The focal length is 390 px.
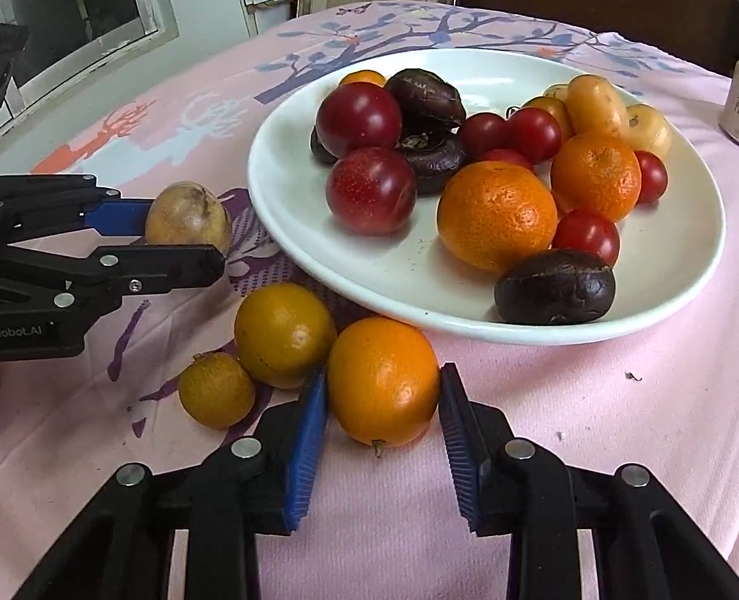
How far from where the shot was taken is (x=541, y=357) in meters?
0.138

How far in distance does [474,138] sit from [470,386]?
0.411 feet

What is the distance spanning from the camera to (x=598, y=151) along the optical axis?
145 millimetres

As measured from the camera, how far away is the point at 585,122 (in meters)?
0.161

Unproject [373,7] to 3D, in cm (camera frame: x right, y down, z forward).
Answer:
(0.1, -47.6, 51.5)

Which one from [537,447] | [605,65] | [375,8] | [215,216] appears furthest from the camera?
[375,8]

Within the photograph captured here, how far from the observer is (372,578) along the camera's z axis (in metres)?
0.098

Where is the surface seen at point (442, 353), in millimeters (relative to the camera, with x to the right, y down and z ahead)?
(27, 20, 145)

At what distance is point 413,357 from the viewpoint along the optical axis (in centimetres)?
11.2

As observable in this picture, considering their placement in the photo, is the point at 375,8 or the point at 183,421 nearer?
the point at 183,421

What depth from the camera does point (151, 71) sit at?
39.03 inches

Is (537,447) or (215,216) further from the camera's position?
(215,216)

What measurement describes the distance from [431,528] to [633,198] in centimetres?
15.8

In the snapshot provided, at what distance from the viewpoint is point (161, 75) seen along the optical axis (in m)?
1.026

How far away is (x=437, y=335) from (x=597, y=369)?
0.212 ft

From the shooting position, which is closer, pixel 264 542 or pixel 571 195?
pixel 264 542

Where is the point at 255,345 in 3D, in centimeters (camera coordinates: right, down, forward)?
(-3.8, 1.5, 12.6)

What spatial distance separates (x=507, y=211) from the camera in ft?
0.425

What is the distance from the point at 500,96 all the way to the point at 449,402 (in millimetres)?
241

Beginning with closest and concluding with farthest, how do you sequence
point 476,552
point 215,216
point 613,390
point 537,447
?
point 537,447 → point 476,552 → point 613,390 → point 215,216

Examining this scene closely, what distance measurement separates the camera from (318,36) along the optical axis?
43.4cm

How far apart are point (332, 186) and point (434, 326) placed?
0.079m

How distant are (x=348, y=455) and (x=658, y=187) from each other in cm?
19.4
